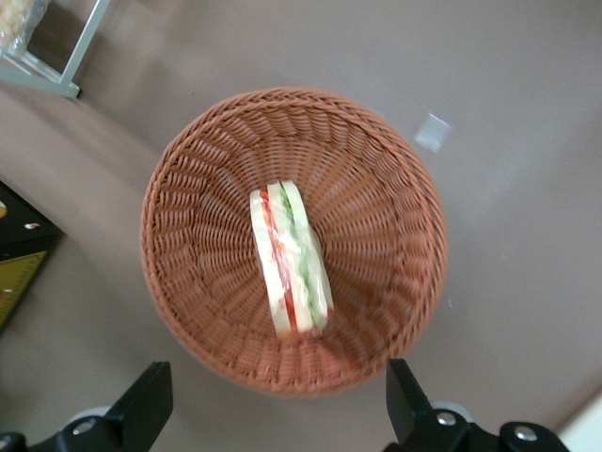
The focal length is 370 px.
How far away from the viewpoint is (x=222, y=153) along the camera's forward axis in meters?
0.374

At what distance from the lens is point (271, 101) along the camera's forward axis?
12.75 inches

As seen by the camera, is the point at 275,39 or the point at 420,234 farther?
the point at 275,39

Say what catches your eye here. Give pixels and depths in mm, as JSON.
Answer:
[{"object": "round reddish-brown basket", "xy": [377, 188], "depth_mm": 369}, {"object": "sandwich", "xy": [289, 259], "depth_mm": 306}]

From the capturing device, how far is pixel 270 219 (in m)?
0.324

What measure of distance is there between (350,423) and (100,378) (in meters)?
0.317

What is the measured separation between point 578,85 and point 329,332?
0.339 metres

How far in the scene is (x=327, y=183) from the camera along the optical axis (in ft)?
1.216

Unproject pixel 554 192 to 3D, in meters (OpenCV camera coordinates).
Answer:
(0.246, -0.038, 0.355)

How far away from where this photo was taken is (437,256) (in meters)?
0.323

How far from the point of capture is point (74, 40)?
40.1 centimetres

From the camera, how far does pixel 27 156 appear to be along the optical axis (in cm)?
43.1

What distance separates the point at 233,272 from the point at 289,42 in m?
0.247

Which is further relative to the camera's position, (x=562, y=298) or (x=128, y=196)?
(x=128, y=196)

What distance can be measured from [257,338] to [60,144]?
32.0 centimetres

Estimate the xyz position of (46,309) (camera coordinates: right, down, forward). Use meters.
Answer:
(-0.325, 0.098, 0.458)

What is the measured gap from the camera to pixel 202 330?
38.4 cm

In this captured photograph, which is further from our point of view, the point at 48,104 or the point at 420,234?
the point at 48,104
